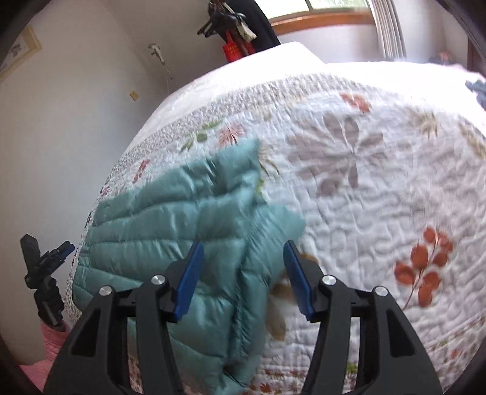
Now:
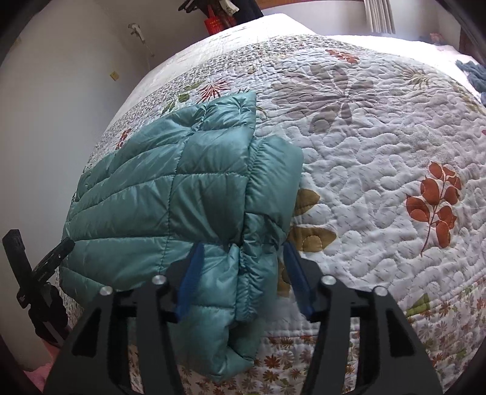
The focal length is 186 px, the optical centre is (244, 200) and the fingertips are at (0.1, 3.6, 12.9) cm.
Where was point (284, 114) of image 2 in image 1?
[295, 173]
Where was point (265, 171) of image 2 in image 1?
[264, 238]
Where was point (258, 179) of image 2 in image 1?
[258, 243]
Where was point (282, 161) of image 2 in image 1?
[282, 230]
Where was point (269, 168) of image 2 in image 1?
[268, 235]
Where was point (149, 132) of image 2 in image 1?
[167, 182]
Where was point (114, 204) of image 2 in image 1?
[140, 252]
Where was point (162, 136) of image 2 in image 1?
[178, 191]
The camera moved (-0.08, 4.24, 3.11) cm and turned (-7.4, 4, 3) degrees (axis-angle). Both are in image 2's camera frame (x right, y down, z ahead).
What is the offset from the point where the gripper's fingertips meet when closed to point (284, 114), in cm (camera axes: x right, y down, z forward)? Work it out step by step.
In image 1: (295, 173)
Lens distortion: too large to triangulate
Depth by eye ≈ 24.2 cm
Right of the camera ≈ 5.7 cm
Down from the camera ≈ -12.3 cm
From the fingertips = (right, down, depth) − fingertips = (5.7, -12.3, 24.2) − (0.1, 3.6, 12.9) = (5.6, -15.9, 11.3) cm
Between the fingers? no
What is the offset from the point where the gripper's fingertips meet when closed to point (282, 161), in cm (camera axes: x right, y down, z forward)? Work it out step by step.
In image 1: (282, 230)
Lens distortion: too large to triangulate
Depth by eye ≈ 15.4 cm
Right of the camera ≈ 3.3 cm
Down from the camera ≈ -3.3 cm
From the fingertips = (right, down, depth) − fingertips = (3.3, -3.3, 15.4) − (0.1, 3.6, 12.9) = (3.2, -6.9, 2.5) cm
Between the fingers? no
